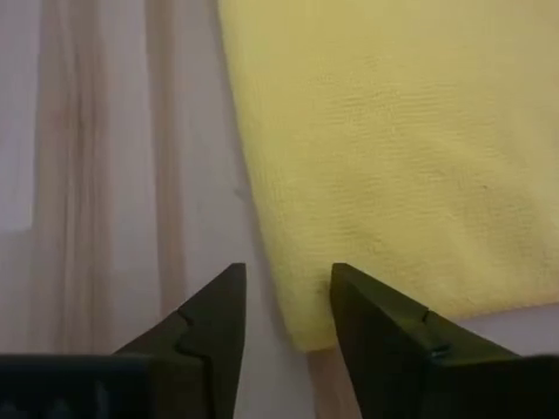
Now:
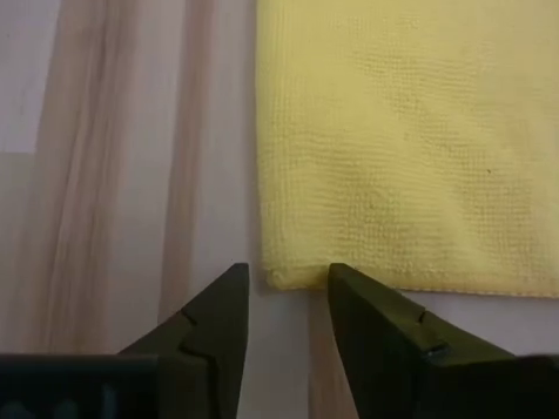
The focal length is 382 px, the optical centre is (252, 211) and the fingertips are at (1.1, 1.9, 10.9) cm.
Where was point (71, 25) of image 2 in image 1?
[49, 107]
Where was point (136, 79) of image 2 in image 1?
[114, 148]
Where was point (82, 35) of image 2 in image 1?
[60, 116]
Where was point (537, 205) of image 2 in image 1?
[540, 211]
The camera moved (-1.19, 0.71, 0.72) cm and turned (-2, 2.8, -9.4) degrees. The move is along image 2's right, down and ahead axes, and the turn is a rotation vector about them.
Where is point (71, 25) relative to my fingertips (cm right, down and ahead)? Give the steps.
Match in image 1: (49, 107)
Lens distortion: small
Without the rotation = (49, 107) rotated by (2, -2.8, 9.4) degrees = (44, 55)
Parallax in y = 55 − 25 = 30 px
Pixels from centre = 55 − 211 = -156 px
Depth = (focal length × move down − pixels from centre × move ahead) ÷ parallax = (382 × 0.71 − (-156) × 0.72) ÷ 30 = (271.22 − (-112.32)) ÷ 30 = 383.54 ÷ 30 = 12.8 cm
Right of the camera ≈ -6.2 cm
Down from the camera ≈ -6.3 cm
From the fingertips = (right, down, depth) − fingertips = (-6.2, -6.3, 12.8) − (1.1, 1.9, 10.9) = (-7.3, -8.2, 1.9) cm
Would the fingertips close on that exact spot? no
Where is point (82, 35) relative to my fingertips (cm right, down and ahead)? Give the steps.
Match in image 1: (60, 116)
Lens distortion: small
Without the rotation = (60, 116) rotated by (2, -2.8, 9.4) degrees = (54, 66)
Parallax in y = 66 − 35 = 31 px
Pixels from centre = 66 − 211 = -145 px
Depth = (focal length × move down − pixels from centre × move ahead) ÷ parallax = (382 × 0.71 − (-145) × 0.72) ÷ 31 = (271.22 − (-104.4)) ÷ 31 = 375.62 ÷ 31 = 12.1 cm
Right of the camera = (x − centre x) × depth ÷ focal length = (82 − 252) × 12.1 ÷ 382 = -5.4 cm
Down from the camera = (y − centre y) × depth ÷ focal length = (35 − 211) × 12.1 ÷ 382 = -5.6 cm
From the fingertips = (right, down, depth) − fingertips = (-5.4, -5.6, 12.1) − (1.1, 1.9, 10.9) = (-6.5, -7.5, 1.2) cm
Would the fingertips close on that exact spot? no
